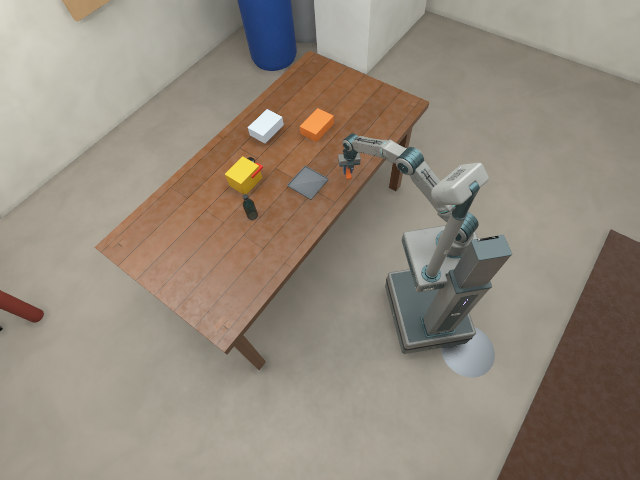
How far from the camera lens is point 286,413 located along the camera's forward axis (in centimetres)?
243.3

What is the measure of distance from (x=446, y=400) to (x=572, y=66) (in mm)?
3399

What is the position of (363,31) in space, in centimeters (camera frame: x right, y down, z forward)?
(39.0, -186.8, 351.6)

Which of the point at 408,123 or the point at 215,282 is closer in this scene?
the point at 215,282

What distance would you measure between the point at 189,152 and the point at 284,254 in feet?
6.56

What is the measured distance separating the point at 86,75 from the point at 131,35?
527 mm

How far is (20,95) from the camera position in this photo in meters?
2.94

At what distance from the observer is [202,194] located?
7.248ft

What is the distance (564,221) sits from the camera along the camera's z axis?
116.81 inches

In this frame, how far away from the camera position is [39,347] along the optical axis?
272.5cm

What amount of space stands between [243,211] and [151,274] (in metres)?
0.57

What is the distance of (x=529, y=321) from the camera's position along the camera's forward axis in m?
2.62

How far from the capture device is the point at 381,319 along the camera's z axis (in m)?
2.68

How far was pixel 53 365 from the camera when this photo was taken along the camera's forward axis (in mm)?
2659

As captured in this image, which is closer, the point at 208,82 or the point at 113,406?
the point at 113,406

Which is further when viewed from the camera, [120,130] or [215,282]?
[120,130]

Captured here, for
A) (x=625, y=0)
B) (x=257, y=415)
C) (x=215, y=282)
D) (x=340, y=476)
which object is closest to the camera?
(x=215, y=282)

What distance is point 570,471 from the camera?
2.19 meters

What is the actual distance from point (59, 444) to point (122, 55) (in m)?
3.04

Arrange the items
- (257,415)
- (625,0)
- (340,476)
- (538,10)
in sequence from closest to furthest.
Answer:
(340,476), (257,415), (625,0), (538,10)

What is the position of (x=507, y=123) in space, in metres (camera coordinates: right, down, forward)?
(1.656, -1.029, 3.466)

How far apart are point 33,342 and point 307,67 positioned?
2697 mm

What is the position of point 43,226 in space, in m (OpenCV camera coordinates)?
(-2.265, -0.111, 3.214)
